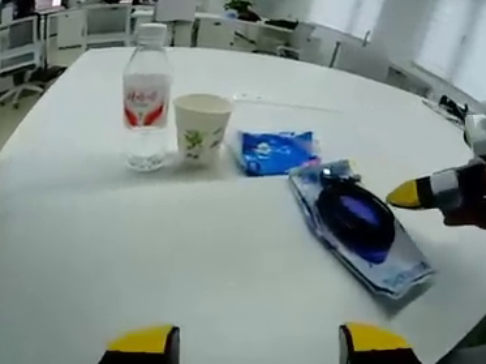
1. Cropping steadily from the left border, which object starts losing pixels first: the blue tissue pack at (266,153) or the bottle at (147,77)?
the bottle
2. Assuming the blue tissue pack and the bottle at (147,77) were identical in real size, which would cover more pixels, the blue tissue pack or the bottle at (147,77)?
the bottle
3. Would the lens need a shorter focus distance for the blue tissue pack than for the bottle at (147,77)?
no
